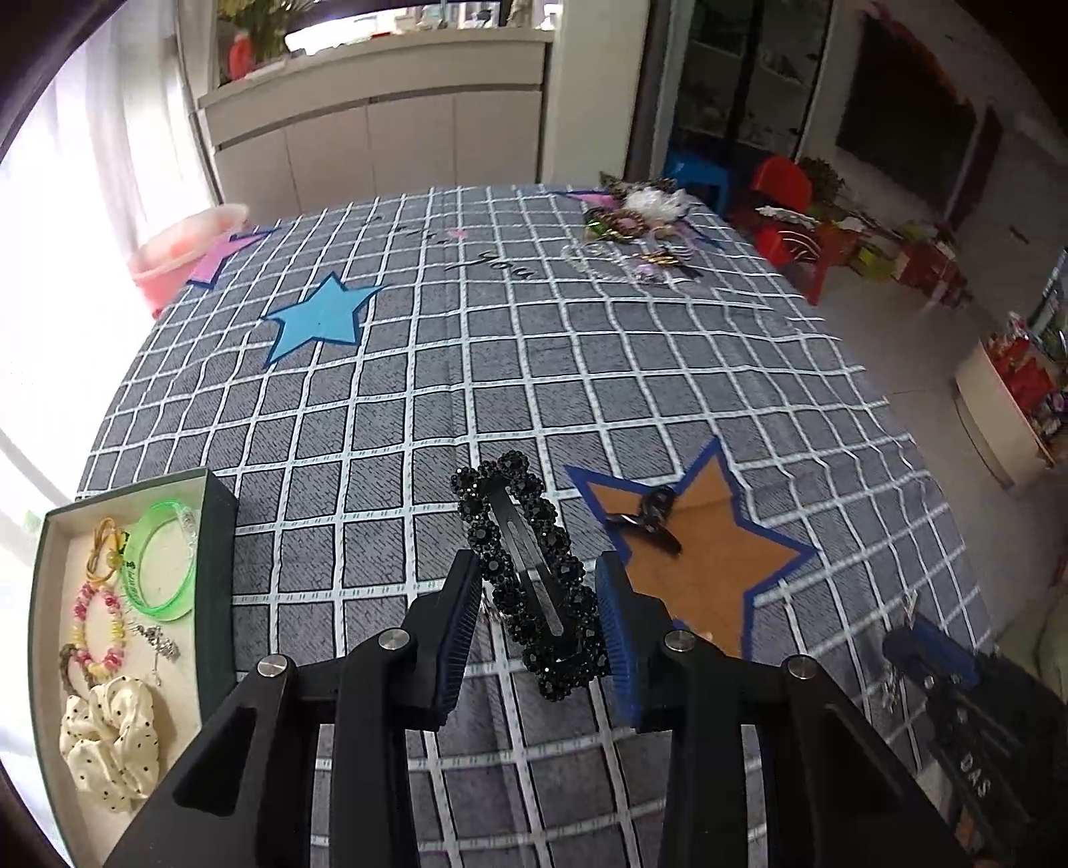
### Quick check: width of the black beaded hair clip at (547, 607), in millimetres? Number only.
27

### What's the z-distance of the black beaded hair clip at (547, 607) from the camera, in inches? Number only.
4.5

